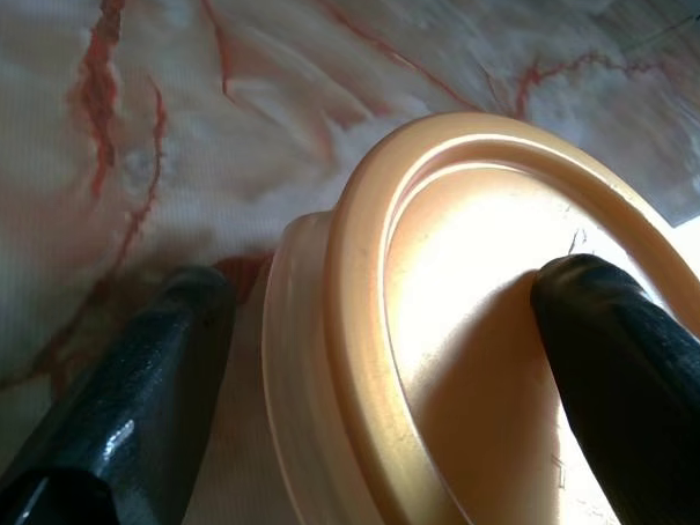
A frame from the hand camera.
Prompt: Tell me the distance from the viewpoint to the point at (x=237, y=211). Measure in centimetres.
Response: around 14.9 centimetres

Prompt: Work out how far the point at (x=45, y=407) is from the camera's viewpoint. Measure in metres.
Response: around 0.101 metres

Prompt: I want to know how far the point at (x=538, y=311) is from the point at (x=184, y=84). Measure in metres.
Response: around 0.138 metres

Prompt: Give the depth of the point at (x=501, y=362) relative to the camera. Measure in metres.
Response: around 0.099 metres

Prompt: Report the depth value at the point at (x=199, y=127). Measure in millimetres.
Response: around 158 millimetres

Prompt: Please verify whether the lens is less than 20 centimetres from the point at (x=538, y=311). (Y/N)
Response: Y

